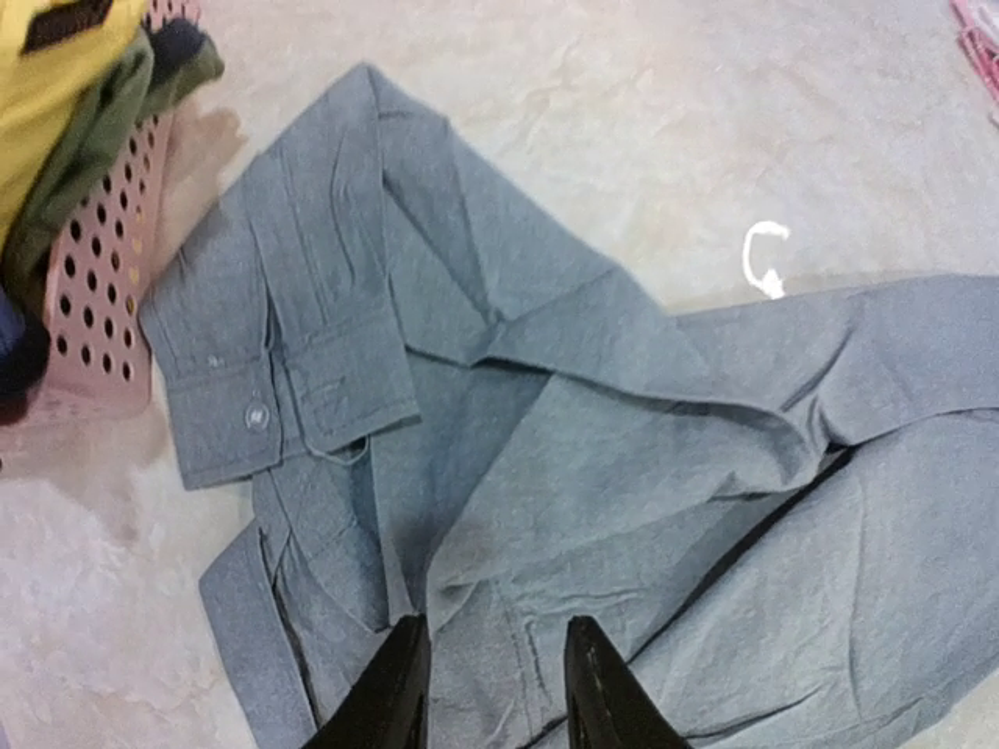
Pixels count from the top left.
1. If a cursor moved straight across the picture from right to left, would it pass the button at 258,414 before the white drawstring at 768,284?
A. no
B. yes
A. no
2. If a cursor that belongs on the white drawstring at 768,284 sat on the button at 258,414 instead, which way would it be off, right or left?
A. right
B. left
B. left
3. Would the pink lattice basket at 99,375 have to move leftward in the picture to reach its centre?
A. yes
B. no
B. no
